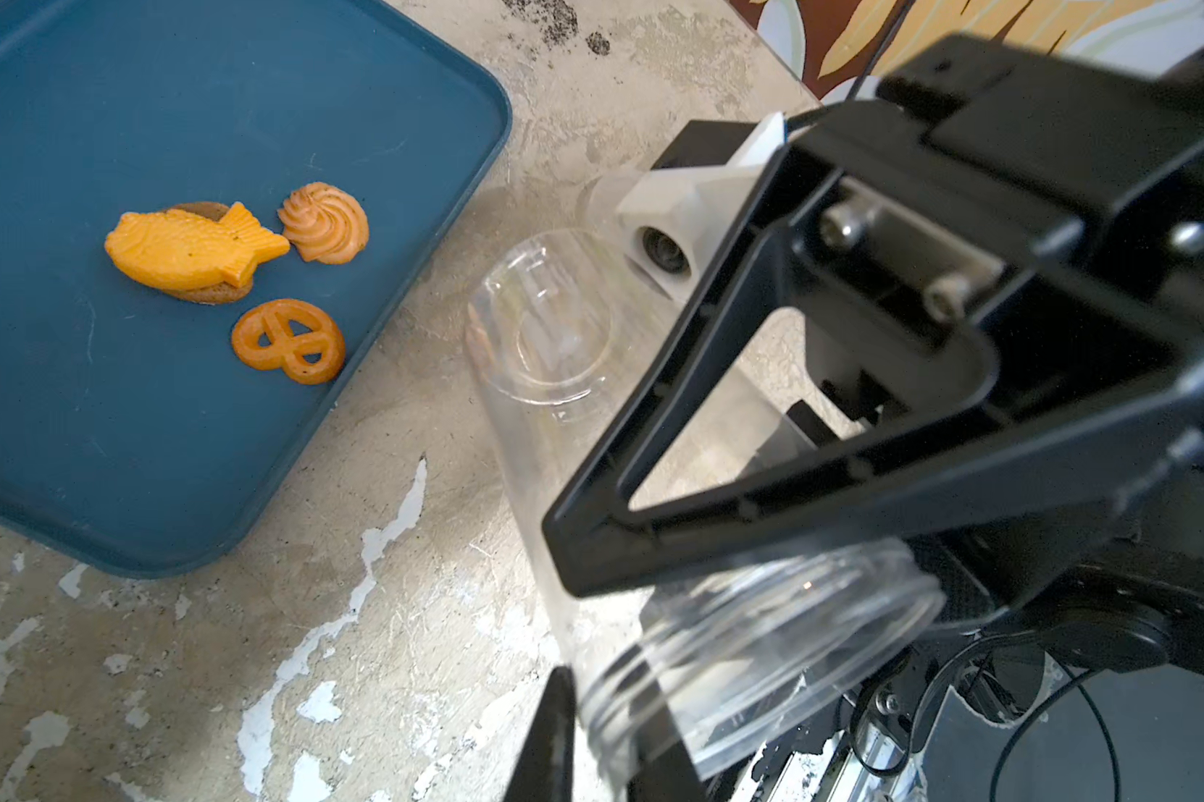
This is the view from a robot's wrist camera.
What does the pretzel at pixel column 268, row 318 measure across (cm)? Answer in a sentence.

The width of the pretzel at pixel column 268, row 318 is 3.3 cm.

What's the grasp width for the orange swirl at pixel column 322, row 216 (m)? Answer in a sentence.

The orange swirl at pixel column 322, row 216 measures 0.037 m across.

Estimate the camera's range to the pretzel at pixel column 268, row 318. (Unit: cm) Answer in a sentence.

The pretzel at pixel column 268, row 318 has a depth from the camera of 23.2 cm.

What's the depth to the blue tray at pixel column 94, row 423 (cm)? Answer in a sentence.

The distance from the camera to the blue tray at pixel column 94, row 423 is 20.8 cm.

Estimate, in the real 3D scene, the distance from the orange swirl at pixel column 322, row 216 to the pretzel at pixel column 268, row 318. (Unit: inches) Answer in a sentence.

Between the orange swirl at pixel column 322, row 216 and the pretzel at pixel column 268, row 318, the distance is 2.2 in.

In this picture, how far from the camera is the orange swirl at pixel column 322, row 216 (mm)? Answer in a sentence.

The estimated depth of the orange swirl at pixel column 322, row 216 from the camera is 245 mm.

